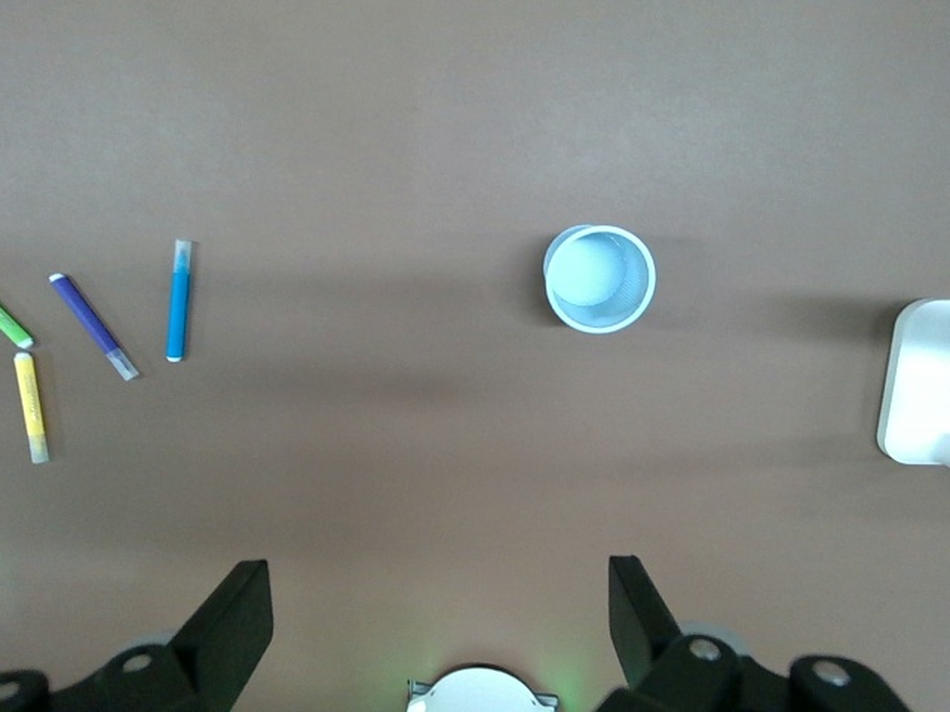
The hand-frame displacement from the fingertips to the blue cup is 0.132 meters right, 0.103 meters up and 0.409 meters forward.
